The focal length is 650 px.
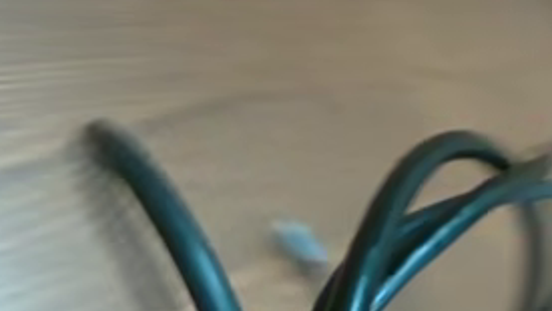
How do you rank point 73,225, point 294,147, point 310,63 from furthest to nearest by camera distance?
point 310,63, point 294,147, point 73,225

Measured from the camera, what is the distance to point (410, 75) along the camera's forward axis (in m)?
0.604

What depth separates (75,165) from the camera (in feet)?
1.214

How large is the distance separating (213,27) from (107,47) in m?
0.091

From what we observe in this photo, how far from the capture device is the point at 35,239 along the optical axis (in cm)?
33.7

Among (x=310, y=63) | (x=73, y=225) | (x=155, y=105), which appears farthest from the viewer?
(x=310, y=63)

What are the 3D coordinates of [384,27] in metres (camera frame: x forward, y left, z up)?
(0.614, -0.101, 0.117)

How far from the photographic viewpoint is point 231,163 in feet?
1.430

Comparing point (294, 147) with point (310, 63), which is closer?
point (294, 147)

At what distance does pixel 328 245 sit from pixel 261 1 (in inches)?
8.04

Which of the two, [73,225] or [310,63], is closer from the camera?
[73,225]

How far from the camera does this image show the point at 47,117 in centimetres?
37.4

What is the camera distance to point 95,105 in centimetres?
39.6

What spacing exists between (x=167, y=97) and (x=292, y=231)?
0.120 meters

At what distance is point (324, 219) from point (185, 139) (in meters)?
0.113

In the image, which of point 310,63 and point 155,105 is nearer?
point 155,105

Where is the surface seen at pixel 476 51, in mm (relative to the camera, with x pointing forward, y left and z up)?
(699, -213, 110)

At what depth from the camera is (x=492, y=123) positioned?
2.147 feet

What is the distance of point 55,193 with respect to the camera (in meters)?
0.355

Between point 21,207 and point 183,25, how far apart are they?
0.609 feet

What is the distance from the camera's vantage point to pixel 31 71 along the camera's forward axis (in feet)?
1.252

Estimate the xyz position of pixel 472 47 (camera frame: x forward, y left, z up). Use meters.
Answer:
(0.697, -0.209, 0.114)

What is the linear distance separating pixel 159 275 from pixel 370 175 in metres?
0.205
